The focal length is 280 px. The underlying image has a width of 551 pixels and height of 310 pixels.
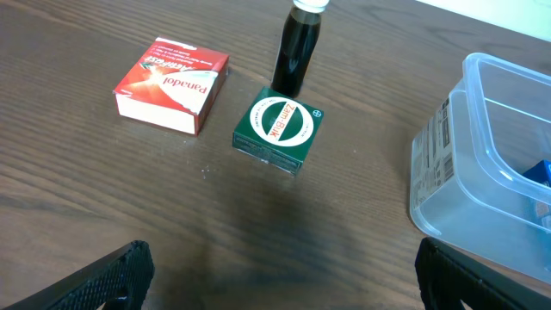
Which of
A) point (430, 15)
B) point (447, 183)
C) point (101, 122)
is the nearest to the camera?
point (447, 183)

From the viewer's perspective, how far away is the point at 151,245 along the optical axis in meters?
0.19

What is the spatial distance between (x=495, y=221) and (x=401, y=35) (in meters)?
0.33

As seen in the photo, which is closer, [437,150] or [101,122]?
[437,150]

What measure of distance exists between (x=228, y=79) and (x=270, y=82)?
0.149ft

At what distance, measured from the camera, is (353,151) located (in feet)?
0.89

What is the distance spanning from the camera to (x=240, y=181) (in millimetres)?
230

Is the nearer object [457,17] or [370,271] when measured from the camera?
[370,271]

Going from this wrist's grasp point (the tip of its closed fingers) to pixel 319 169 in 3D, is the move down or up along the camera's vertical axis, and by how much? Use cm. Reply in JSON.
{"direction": "up", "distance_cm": 2.1}

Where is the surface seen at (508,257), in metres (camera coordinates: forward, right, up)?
(0.214, 0.179, -0.079)

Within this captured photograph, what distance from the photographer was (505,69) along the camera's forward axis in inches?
8.35

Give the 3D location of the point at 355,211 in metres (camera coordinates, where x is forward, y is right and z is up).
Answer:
(0.234, 0.065, -0.047)

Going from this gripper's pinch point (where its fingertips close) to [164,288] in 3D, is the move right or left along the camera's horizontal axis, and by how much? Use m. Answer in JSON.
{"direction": "left", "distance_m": 0.071}

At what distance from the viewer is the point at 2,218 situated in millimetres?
181

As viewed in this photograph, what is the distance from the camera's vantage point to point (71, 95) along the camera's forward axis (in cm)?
24.7

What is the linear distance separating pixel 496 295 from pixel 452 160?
14.3cm

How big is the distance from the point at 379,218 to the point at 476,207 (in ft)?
0.24

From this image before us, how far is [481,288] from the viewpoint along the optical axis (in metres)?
0.07

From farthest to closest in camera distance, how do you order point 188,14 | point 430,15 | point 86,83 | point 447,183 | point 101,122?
point 430,15 > point 188,14 > point 86,83 > point 101,122 > point 447,183

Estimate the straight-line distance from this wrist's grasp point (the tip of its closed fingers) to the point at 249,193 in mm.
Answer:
132

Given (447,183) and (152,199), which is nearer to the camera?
(447,183)

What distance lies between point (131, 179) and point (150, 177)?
1.4 cm

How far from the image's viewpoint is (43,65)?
0.851 feet

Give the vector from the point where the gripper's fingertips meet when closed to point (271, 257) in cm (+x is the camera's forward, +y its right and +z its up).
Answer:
(10.5, -0.3, -3.9)

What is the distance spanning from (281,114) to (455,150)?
136 millimetres

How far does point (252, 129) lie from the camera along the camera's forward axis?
0.763 feet

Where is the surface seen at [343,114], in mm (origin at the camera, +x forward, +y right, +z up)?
(298, 69, 43)
